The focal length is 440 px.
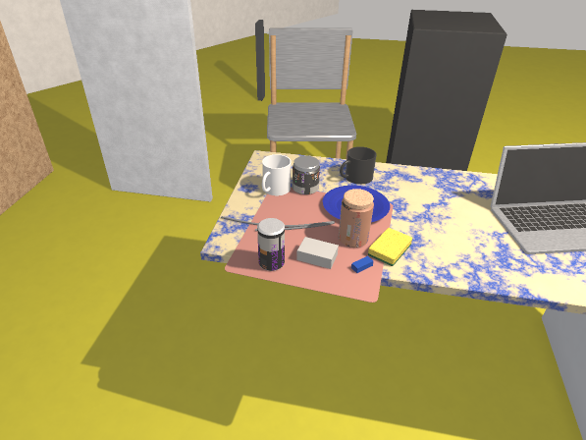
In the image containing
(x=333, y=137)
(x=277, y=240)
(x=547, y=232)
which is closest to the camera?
(x=277, y=240)

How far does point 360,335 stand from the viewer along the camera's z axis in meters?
1.762

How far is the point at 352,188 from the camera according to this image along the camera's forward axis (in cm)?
139.4

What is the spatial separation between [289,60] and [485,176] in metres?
1.256

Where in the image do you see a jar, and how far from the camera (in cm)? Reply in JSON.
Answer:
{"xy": [305, 175], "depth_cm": 133.5}

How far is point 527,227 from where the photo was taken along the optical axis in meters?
1.251

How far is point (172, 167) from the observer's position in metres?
2.389

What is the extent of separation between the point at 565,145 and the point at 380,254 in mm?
629

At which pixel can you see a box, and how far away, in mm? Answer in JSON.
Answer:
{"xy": [317, 252], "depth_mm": 1114}

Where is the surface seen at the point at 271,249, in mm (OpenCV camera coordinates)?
(-53, 72, 1060)

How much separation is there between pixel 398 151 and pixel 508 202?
1024 mm

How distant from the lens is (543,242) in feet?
3.942

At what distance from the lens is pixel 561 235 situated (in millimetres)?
1227

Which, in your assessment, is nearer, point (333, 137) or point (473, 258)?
point (473, 258)

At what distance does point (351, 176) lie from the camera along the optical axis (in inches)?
56.47

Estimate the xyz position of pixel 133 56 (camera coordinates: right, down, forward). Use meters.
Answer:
(-0.751, -0.765, 2.053)

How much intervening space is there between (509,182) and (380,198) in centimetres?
36.6

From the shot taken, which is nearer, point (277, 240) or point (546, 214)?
point (277, 240)

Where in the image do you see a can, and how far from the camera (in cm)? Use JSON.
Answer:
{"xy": [271, 244], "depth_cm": 104.9}

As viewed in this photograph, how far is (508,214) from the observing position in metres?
1.298

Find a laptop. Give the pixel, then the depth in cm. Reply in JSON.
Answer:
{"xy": [554, 198], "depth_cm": 133.7}
